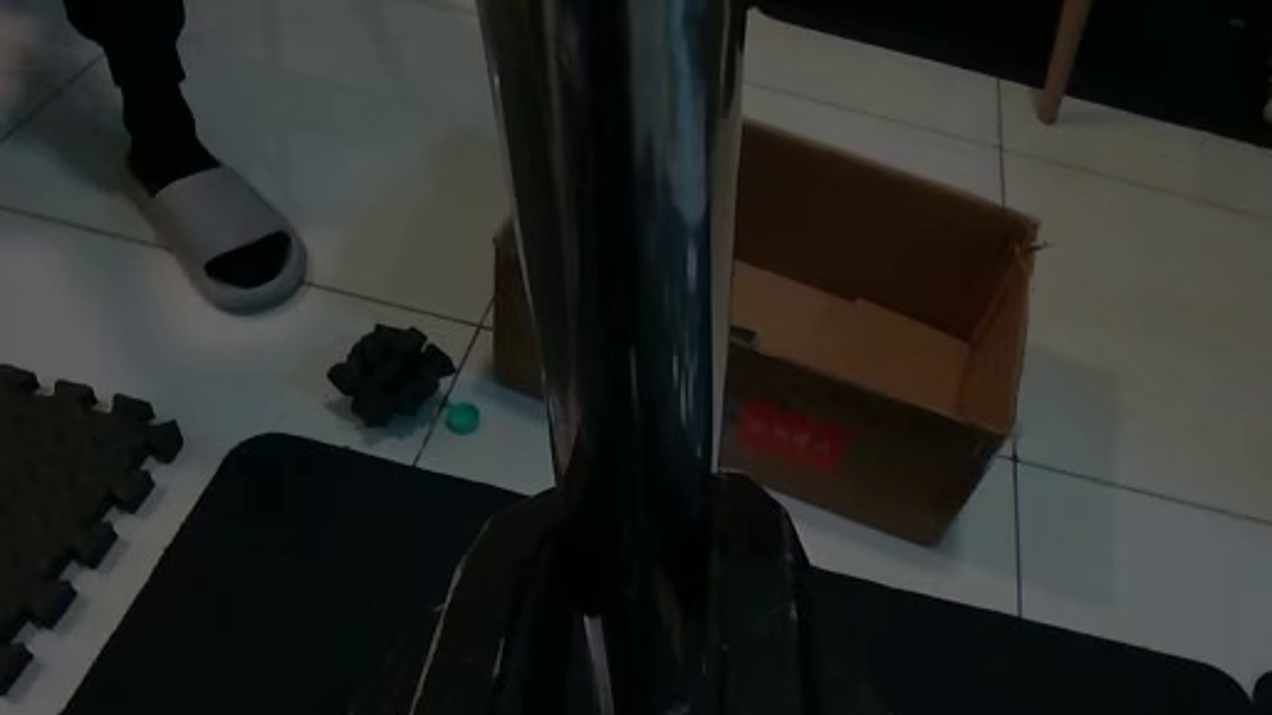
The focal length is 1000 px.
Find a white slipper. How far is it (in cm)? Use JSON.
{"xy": [211, 211], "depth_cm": 88.3}
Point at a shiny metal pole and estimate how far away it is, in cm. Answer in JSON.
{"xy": [600, 110], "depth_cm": 6.9}
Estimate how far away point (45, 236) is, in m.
0.90
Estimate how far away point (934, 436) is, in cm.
75.2
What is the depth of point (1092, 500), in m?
0.92
